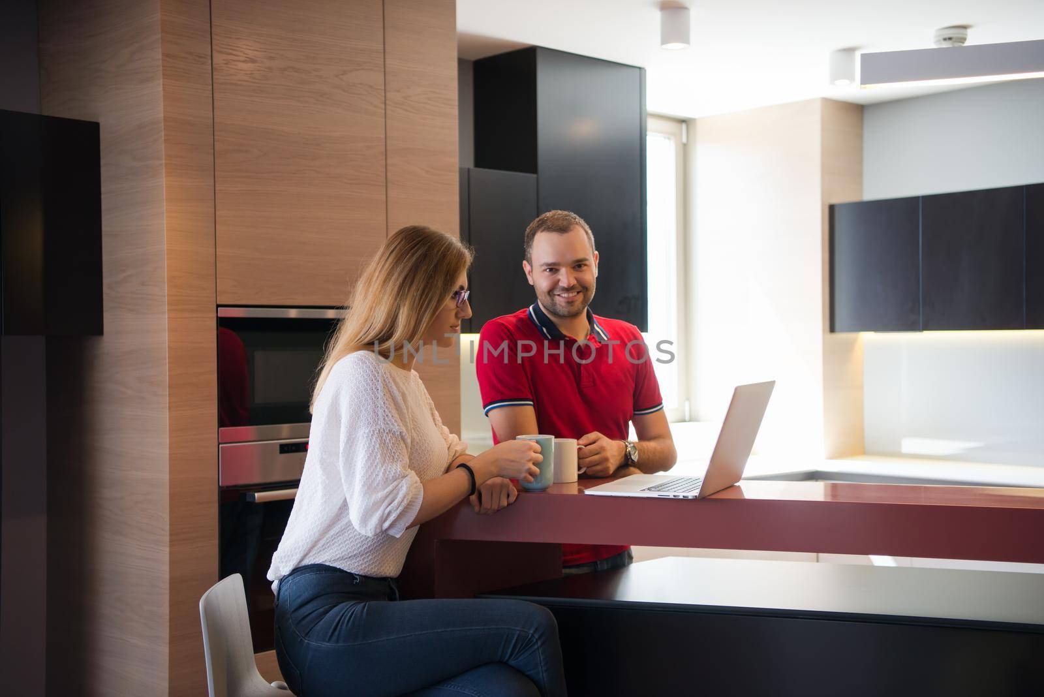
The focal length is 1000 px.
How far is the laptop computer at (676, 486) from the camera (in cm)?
174.0
